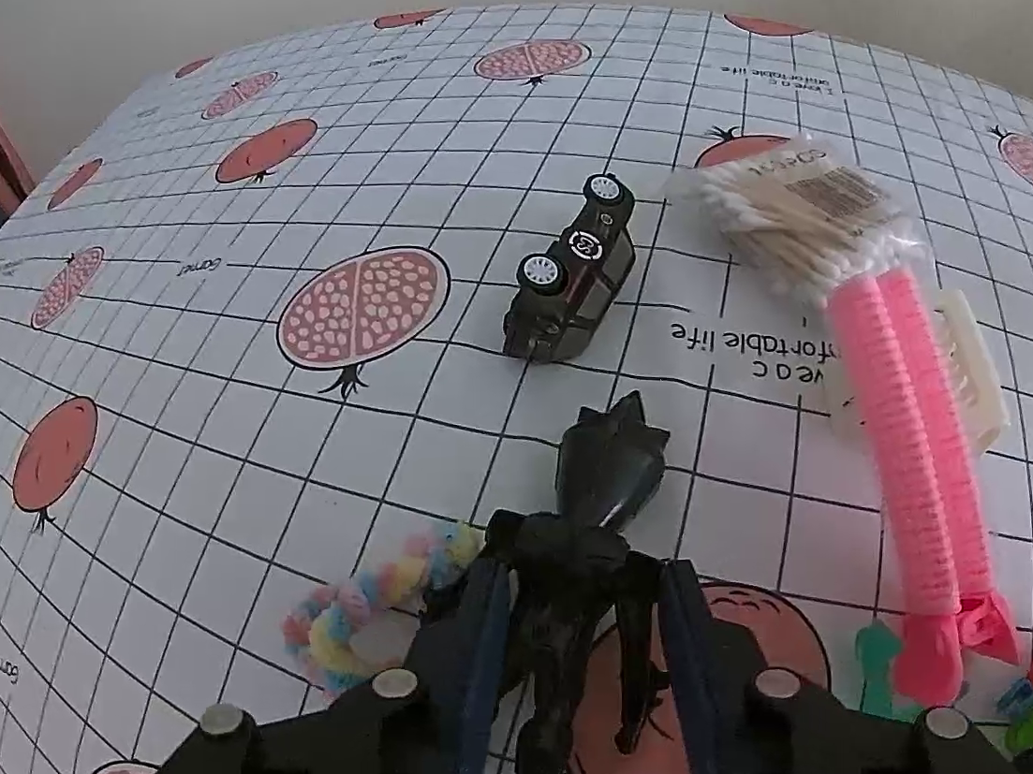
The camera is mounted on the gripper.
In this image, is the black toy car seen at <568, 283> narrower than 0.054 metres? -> Yes.
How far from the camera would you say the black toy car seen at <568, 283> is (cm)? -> 16.3 centimetres.
